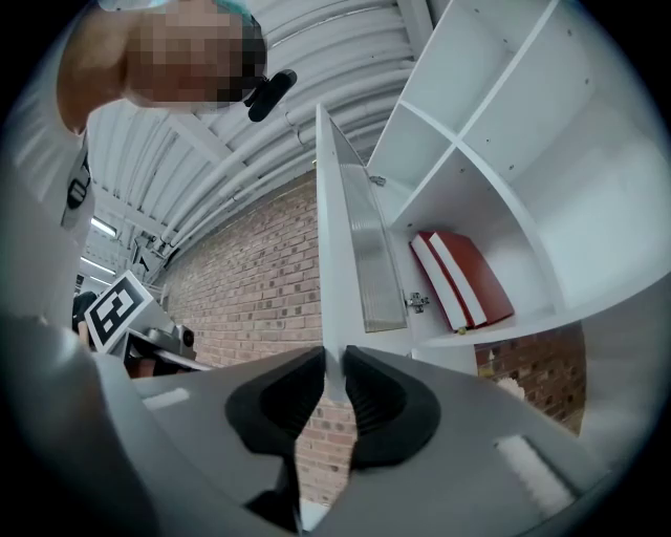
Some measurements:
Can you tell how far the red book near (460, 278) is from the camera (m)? About 0.282m.
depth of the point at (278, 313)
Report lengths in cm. About 78.9cm.
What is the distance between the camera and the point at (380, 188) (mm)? About 518mm.
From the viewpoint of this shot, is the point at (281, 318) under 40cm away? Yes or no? No.
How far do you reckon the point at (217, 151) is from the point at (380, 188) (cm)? About 147.9cm.
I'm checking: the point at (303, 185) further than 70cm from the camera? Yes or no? Yes.
